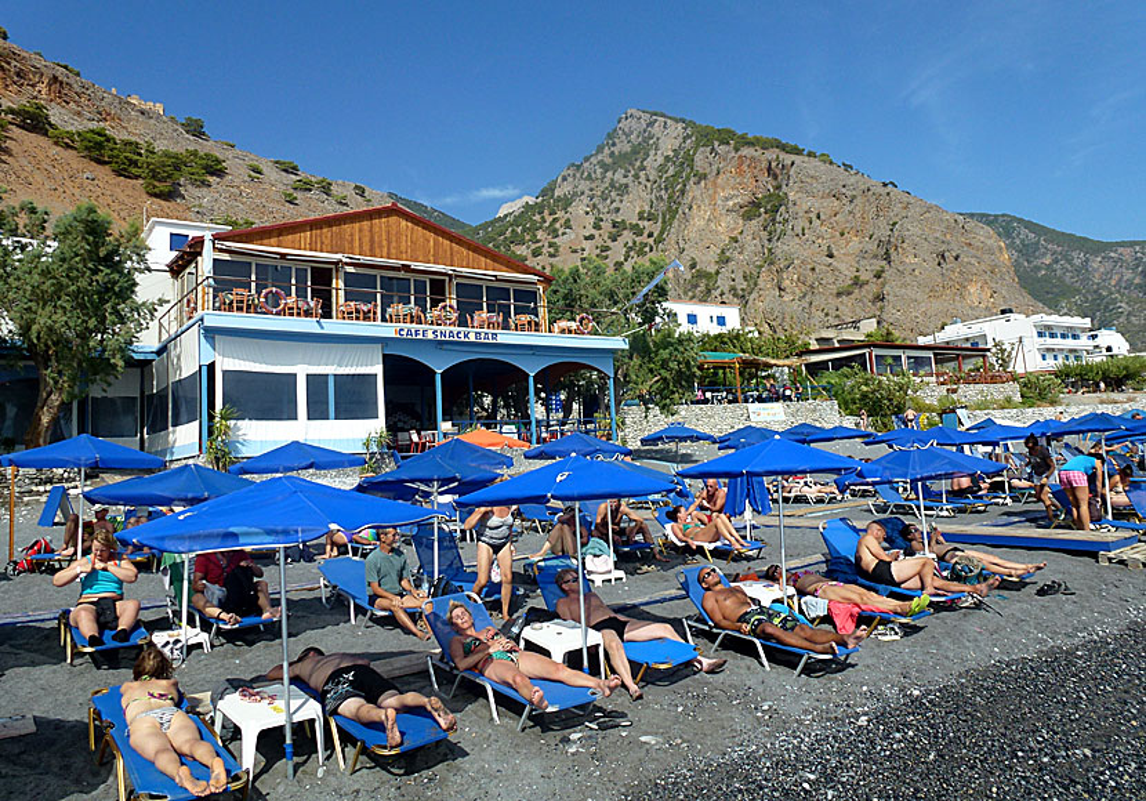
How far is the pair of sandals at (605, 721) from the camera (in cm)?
496.1
